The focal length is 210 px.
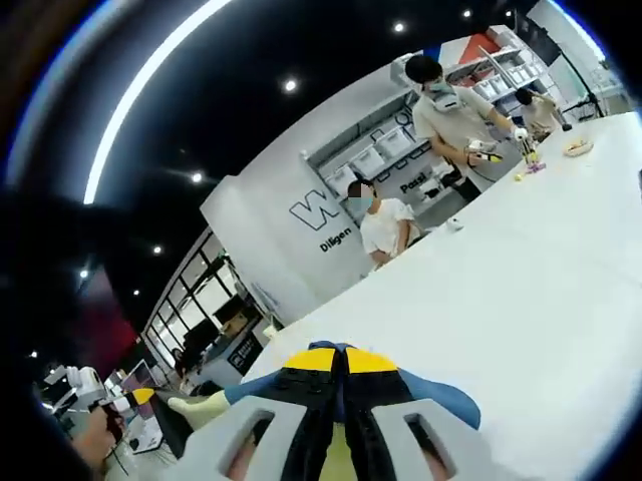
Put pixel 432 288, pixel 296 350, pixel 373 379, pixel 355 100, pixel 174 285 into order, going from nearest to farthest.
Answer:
pixel 373 379 < pixel 432 288 < pixel 296 350 < pixel 355 100 < pixel 174 285

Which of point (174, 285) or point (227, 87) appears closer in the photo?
point (227, 87)

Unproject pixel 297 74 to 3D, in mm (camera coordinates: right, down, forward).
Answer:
(-480, -2352, 2043)

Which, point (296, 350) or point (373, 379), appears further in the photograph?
point (296, 350)

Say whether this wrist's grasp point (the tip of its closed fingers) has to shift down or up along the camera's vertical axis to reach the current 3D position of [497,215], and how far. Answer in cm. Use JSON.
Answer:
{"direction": "up", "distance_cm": 18.9}

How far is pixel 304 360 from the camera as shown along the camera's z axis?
8.8 centimetres

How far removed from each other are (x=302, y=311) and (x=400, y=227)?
1.876m

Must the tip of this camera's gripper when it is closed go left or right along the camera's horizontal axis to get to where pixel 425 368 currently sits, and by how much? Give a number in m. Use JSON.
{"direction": "right", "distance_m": 0.157}

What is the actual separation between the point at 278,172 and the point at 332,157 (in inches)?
30.59

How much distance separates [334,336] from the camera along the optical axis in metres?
0.714

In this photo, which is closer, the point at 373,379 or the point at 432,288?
the point at 373,379

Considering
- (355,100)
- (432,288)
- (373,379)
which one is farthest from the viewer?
(355,100)

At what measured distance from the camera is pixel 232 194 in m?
2.618

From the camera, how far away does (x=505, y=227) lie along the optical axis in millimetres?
501

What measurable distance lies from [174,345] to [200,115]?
588.7 cm

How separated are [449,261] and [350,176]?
1.660m

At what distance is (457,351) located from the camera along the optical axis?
30.3 cm

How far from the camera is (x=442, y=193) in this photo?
187.5 centimetres

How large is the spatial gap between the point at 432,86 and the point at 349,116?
1.829 m

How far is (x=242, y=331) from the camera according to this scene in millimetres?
2315

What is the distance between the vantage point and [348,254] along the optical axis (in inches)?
110.93

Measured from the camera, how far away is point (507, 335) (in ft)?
0.798

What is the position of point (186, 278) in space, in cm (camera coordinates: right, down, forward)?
(-329.2, 56.4, 389.9)

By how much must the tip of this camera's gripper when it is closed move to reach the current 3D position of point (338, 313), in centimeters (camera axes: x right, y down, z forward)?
(0.9, 20.7, 77.2)

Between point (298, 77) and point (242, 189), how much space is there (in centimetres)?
178.2

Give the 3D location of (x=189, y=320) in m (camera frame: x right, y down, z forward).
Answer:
(-3.514, 1.639, 4.116)

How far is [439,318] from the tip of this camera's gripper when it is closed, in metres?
0.387
